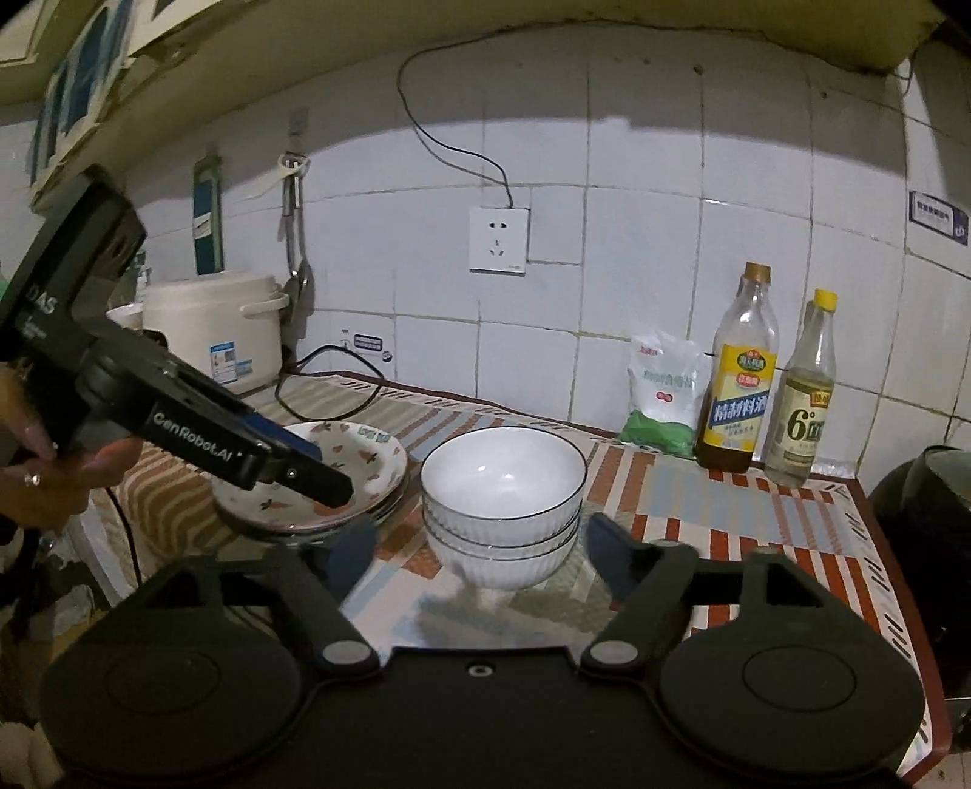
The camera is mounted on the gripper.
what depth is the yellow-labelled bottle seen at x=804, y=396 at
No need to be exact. 44 centimeters
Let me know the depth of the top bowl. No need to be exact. 37 centimeters
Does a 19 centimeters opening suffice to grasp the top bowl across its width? Yes
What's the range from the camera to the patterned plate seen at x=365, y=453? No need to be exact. 48 centimeters
